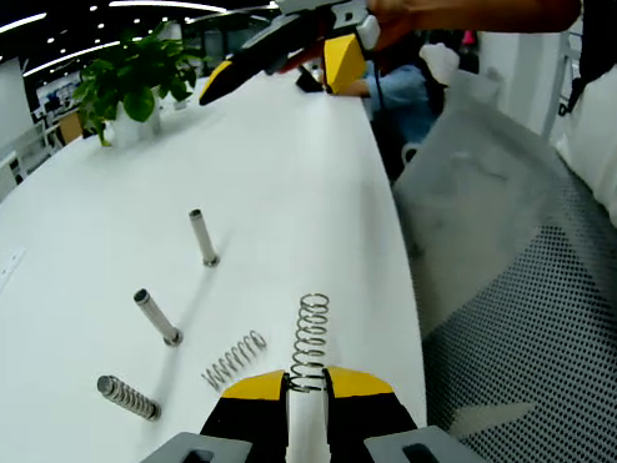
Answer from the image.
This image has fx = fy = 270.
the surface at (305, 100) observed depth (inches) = 30.1
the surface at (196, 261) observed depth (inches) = 9.8
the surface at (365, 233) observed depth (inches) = 11.0
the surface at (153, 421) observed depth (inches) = 5.0
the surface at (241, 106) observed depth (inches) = 28.6
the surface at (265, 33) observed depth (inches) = 7.9
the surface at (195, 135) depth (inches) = 21.2
